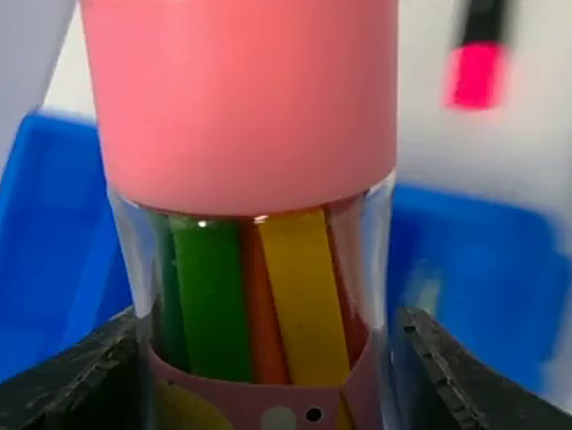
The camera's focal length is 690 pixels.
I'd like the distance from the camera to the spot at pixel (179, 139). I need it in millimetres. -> roughly 92 millimetres
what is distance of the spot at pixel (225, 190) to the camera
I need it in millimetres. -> roughly 94 millimetres
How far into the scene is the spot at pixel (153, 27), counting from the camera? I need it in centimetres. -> roughly 8.9 centimetres
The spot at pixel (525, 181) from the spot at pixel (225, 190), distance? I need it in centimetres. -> roughly 29.9 centimetres
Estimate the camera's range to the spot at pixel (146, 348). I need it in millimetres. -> roughly 110 millimetres
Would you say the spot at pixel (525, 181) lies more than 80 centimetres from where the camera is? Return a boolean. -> false
